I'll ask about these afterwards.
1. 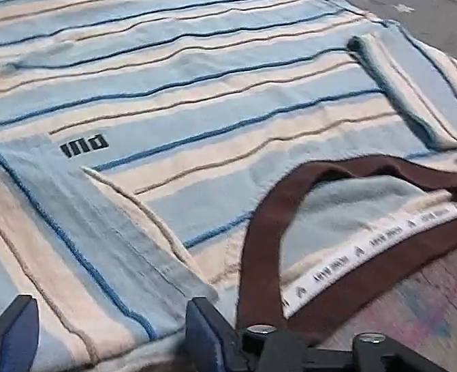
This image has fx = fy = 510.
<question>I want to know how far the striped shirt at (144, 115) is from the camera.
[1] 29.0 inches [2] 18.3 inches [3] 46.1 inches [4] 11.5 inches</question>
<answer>4</answer>
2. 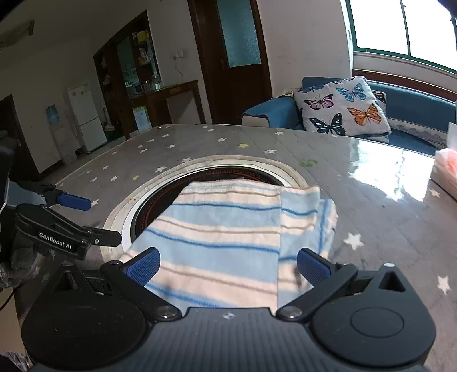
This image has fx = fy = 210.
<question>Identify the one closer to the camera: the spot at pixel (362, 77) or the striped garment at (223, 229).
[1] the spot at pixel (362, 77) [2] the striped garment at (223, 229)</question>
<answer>2</answer>
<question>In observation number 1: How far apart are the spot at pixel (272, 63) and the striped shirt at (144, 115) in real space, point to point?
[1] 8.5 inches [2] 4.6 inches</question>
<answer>2</answer>
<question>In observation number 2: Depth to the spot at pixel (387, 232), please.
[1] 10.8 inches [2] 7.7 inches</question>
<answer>2</answer>
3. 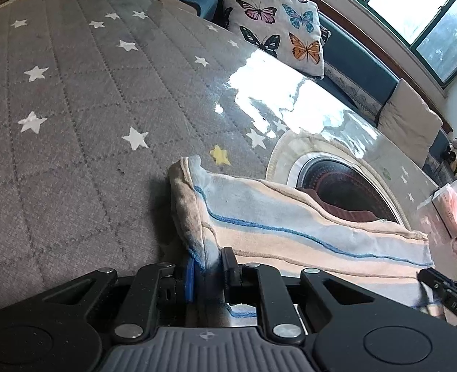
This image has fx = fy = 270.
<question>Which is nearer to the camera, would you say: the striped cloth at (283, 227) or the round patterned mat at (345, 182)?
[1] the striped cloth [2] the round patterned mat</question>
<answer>1</answer>
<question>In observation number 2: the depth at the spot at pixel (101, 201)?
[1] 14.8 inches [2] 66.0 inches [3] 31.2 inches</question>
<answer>1</answer>
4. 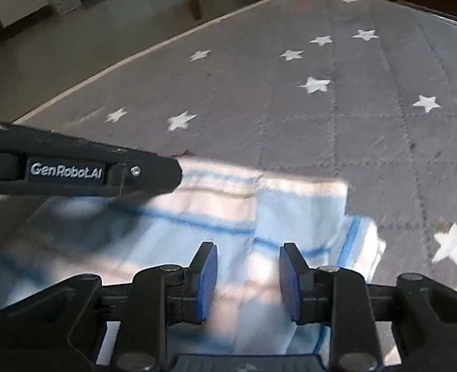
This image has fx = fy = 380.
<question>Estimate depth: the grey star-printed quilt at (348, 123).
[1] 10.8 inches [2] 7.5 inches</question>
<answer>1</answer>
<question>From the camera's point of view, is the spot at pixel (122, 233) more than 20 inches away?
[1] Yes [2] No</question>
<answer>2</answer>
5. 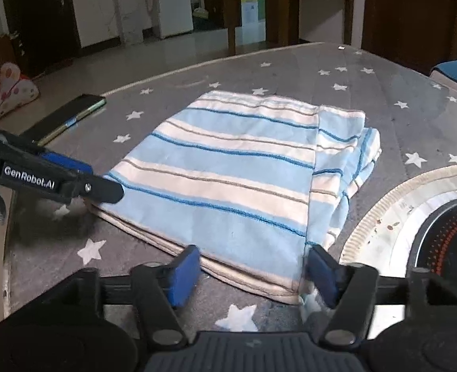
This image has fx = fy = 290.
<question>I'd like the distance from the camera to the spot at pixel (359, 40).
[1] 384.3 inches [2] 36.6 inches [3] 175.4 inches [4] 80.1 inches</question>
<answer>4</answer>
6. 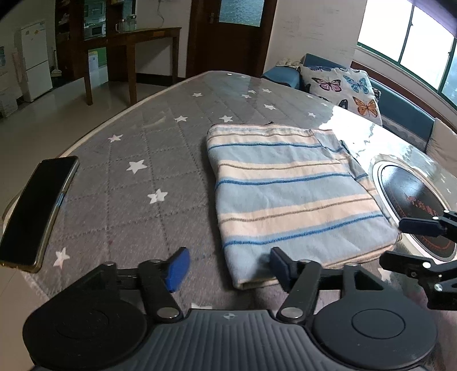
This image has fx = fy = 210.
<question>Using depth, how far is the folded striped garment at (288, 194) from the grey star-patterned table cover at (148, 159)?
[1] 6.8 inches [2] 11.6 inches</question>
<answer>1</answer>
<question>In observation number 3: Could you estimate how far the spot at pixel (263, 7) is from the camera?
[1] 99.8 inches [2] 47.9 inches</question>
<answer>2</answer>
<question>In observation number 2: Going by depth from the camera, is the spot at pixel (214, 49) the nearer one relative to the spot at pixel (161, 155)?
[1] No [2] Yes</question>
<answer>1</answer>
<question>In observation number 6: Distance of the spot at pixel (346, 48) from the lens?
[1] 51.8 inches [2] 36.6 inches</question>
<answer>1</answer>
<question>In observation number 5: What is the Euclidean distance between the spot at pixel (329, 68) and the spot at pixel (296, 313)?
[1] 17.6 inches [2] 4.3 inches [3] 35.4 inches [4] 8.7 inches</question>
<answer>1</answer>
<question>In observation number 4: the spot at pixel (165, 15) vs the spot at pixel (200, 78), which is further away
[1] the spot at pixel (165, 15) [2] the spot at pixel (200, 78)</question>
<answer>1</answer>
